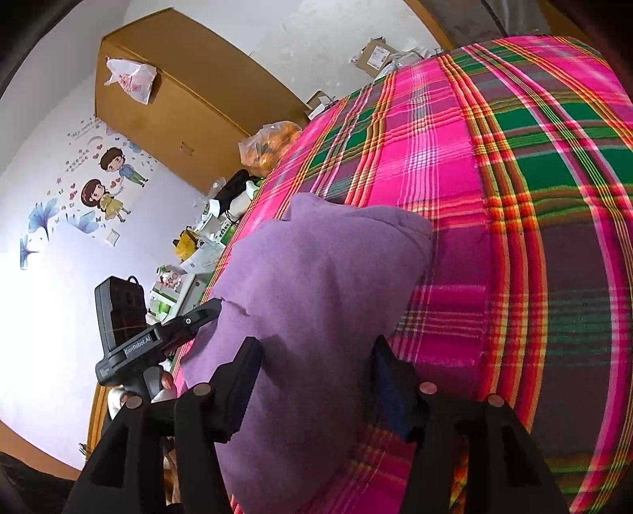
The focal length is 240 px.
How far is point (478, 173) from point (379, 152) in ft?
0.425

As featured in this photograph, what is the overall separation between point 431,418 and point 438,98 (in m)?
0.326

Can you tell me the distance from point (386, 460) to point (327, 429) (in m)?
0.034

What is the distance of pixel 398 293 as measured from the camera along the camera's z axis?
0.390 ft

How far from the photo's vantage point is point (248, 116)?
103.7cm

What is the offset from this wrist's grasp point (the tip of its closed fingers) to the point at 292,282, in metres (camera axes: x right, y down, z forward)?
(-0.013, -0.035, 0.006)

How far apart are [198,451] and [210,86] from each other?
4.610 feet

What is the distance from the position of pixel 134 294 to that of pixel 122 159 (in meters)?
1.770

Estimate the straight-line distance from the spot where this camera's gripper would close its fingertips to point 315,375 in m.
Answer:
0.021

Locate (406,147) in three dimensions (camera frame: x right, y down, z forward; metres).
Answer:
(0.091, -0.130, 0.206)

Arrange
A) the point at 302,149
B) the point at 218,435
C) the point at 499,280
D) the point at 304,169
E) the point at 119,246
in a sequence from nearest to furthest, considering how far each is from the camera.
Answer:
the point at 218,435
the point at 499,280
the point at 304,169
the point at 302,149
the point at 119,246

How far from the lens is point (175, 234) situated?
1.542m

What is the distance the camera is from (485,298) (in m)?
0.098

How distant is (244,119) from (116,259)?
3.937ft

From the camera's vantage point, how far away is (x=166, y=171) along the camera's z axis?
1.468 m

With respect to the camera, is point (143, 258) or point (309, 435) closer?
point (309, 435)

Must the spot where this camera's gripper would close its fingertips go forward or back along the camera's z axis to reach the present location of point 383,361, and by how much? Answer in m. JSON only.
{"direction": "back", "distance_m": 0.032}

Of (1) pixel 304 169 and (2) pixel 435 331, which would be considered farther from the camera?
(1) pixel 304 169

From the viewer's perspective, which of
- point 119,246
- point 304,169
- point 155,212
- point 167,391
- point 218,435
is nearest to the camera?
point 218,435

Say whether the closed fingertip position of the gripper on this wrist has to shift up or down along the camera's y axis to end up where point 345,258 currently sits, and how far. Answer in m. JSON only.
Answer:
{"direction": "up", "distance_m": 0.047}

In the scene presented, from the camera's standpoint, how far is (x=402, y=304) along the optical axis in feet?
0.397

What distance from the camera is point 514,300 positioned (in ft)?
0.281

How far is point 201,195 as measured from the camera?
166.1 cm

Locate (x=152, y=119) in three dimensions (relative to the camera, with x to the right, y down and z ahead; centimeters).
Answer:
(-98.6, -96.7, 101.0)

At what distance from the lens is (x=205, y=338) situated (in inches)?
8.91

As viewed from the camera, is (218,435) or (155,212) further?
(155,212)

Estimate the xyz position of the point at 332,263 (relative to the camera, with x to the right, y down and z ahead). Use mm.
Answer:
(9, -8, 127)
